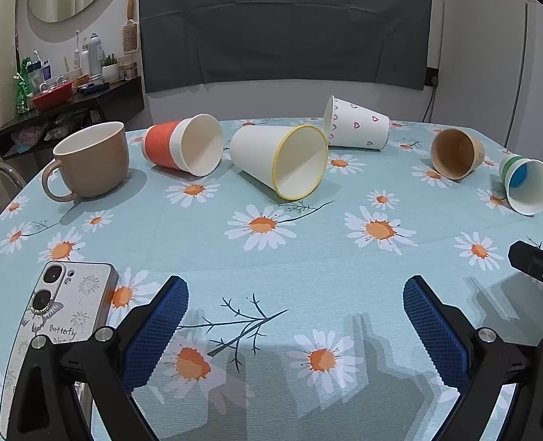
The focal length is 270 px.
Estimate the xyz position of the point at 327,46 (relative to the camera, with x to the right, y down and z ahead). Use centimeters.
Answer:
(20.0, -64.7, 83.3)

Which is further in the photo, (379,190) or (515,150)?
(515,150)

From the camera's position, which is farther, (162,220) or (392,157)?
(392,157)

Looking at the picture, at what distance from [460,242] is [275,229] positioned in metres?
0.176

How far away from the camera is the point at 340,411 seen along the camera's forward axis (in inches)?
4.39

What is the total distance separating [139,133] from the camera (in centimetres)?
46.2

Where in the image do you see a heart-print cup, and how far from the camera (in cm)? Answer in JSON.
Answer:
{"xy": [356, 123], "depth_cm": 33.7}

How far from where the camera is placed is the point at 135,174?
12.73 inches

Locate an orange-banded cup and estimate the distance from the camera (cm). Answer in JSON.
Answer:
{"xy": [184, 148], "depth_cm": 27.6}

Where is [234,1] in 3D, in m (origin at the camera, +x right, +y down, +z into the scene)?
(-0.152, -0.766, 0.709)

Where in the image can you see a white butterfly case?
(55, 324)

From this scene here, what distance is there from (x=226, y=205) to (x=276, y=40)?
83.9cm

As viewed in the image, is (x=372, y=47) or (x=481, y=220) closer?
(x=481, y=220)

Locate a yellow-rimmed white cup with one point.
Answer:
(282, 162)

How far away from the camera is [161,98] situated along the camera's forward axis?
91.8 centimetres

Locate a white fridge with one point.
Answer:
(508,64)

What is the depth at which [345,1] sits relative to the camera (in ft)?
2.352

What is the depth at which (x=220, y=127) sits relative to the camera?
1.044ft

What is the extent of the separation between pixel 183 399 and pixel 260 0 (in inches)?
41.53

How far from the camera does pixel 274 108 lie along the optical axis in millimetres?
981

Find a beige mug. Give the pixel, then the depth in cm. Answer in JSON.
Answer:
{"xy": [92, 159], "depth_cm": 24.0}

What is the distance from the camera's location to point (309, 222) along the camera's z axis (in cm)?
24.1

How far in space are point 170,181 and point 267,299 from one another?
0.658ft
